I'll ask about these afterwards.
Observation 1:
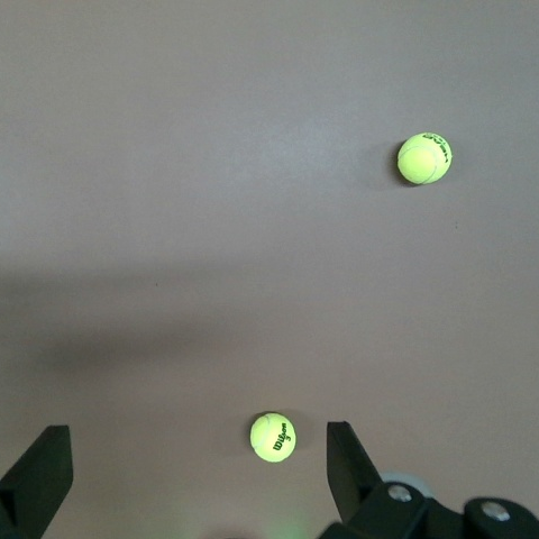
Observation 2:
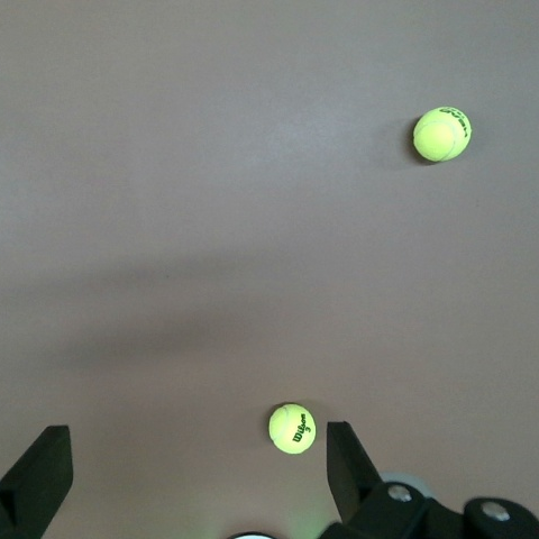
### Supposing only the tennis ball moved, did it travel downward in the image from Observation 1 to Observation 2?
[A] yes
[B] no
B

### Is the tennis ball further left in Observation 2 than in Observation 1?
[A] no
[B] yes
A

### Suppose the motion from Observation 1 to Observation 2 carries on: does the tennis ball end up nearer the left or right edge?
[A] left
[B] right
B

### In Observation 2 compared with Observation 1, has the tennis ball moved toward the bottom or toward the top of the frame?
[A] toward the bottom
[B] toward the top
B

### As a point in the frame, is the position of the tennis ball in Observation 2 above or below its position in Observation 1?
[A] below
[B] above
B

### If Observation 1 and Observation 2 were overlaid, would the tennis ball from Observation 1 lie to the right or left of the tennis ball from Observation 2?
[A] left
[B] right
A

